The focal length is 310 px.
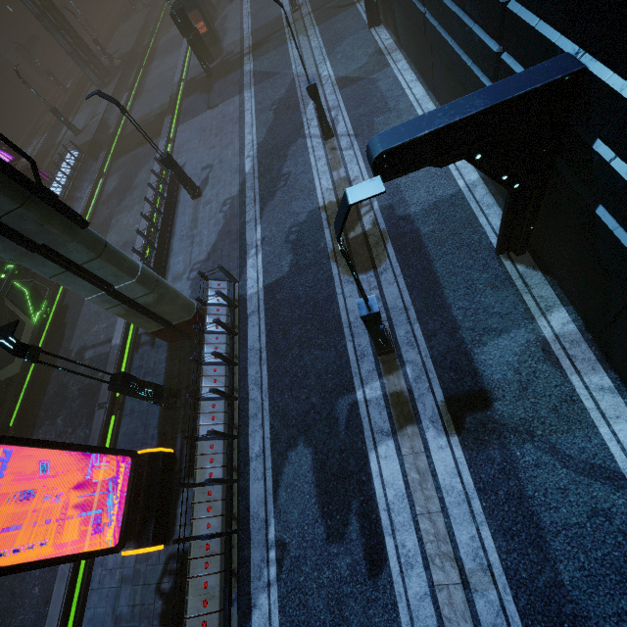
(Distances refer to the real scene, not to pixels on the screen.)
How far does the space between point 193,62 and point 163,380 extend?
29.4 meters

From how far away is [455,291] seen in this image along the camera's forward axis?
9320mm

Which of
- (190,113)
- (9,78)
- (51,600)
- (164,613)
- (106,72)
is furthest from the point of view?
(9,78)

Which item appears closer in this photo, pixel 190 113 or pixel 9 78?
pixel 190 113

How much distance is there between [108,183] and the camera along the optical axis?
24734 millimetres

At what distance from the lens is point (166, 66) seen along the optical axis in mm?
33406

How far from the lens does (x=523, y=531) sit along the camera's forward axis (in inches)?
254

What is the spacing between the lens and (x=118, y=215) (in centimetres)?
2169

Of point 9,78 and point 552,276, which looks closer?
point 552,276

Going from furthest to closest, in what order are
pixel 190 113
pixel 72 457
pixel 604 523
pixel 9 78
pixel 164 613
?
1. pixel 9 78
2. pixel 190 113
3. pixel 72 457
4. pixel 164 613
5. pixel 604 523

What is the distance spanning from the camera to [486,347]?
27.2 ft

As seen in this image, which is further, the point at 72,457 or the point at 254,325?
the point at 72,457

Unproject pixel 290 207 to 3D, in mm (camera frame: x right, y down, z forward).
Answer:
(-1013, -4675, 13789)

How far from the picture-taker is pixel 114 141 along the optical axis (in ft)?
91.1

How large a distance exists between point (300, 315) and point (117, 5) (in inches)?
3192

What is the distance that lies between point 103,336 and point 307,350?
477 inches

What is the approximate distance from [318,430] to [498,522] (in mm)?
4517

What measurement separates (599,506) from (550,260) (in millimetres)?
5717

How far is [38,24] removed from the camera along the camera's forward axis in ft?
145

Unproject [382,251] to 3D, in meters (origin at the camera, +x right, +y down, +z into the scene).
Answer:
(2.41, -2.17, 10.94)

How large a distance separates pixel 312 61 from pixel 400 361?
790 inches

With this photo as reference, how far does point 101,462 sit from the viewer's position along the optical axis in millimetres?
12109

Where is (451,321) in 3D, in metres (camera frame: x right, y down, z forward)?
(3.93, 0.24, 8.95)
